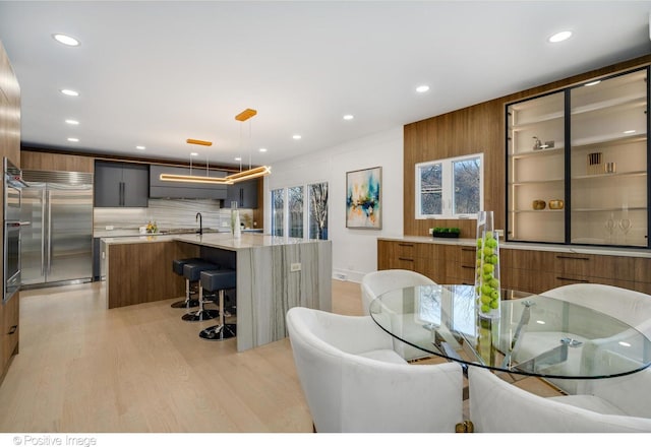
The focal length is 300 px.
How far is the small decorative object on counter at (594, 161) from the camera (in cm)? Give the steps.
Edges: (595, 152), (595, 174)
Actual size ~ 21.1 cm
Apparent size = 174 - 152 = 22 px
Distance = focal length * actual size / apparent size = 300 * 21.1 / 22 = 287.7 cm
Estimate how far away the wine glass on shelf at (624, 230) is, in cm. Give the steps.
Edges: (625, 215), (626, 245)
Actual size ~ 26.8 cm
Apparent size = sqrt((626 - 625)**2 + (245 - 215)**2) = 30 px
Distance = focal length * actual size / apparent size = 300 * 26.8 / 30 = 268.0 cm
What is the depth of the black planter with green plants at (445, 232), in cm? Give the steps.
Edges: (431, 232), (460, 233)
Actual size ~ 38.0 cm
Apparent size = sqrt((460 - 431)**2 + (233 - 232)**2) = 29 px
Distance = focal length * actual size / apparent size = 300 * 38.0 / 29 = 393.1 cm
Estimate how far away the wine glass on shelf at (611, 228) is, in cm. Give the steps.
Edges: (611, 212), (610, 243)
Actual size ~ 28.1 cm
Apparent size = sqrt((611 - 610)**2 + (243 - 212)**2) = 31 px
Distance = focal length * actual size / apparent size = 300 * 28.1 / 31 = 271.9 cm
